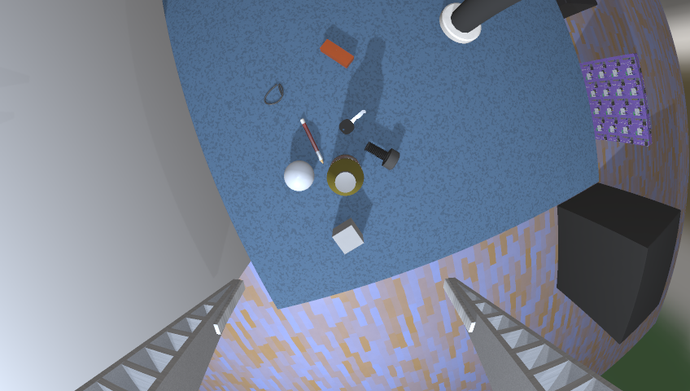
For alignment with the block at pixel column 337, row 53, how should the TCP move sideways and vertically in the tool frame?

left by 1.1 cm; up by 21.6 cm

To aim the TCP right at the key, is that up or down in the image?

up

Could you tell me how far to the left or right the key is from the fingers?

right by 1.3 cm

how far left right up down to get on the bottle

right by 0.3 cm; up by 0.7 cm

Relative to the hand, does the bolt fall on the left or right?

right

If the gripper were to line up with the ball, would it shift left or right?

left

